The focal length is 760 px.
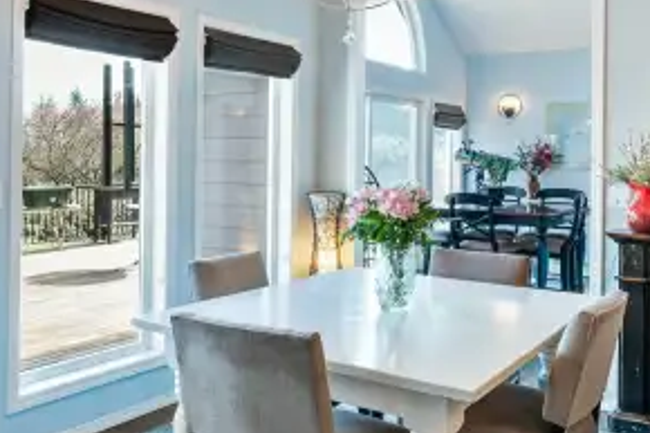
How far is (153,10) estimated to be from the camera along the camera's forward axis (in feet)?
12.2

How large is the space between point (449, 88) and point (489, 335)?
22.3 ft

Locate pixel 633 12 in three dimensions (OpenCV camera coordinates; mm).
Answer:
(1634, -1088, 3980)

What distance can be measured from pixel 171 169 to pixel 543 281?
3983mm

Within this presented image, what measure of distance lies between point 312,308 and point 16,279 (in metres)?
1.38

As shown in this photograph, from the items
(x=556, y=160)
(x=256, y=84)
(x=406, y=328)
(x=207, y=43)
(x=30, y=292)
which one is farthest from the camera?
(x=556, y=160)

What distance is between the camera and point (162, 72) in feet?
12.7

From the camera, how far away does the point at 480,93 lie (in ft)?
30.9

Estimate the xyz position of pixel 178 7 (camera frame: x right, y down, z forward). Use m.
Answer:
(-0.78, -1.11, 3.89)

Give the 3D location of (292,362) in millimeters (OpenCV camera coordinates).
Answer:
(-85, 368, 1975)

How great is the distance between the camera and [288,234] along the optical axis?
4.89 metres

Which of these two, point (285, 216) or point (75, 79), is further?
point (285, 216)

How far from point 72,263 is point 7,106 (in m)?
0.88

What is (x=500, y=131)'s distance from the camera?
30.5 ft

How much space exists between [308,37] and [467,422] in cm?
311

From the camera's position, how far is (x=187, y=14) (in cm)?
396

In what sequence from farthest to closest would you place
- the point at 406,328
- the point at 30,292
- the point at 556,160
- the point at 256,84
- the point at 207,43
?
the point at 556,160, the point at 256,84, the point at 207,43, the point at 30,292, the point at 406,328

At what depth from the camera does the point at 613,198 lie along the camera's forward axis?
408cm

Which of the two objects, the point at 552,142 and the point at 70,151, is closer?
the point at 70,151

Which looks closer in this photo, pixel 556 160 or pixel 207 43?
pixel 207 43

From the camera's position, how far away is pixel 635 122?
403 cm

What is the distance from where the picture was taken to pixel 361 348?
2.23 meters

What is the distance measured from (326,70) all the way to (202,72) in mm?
1176
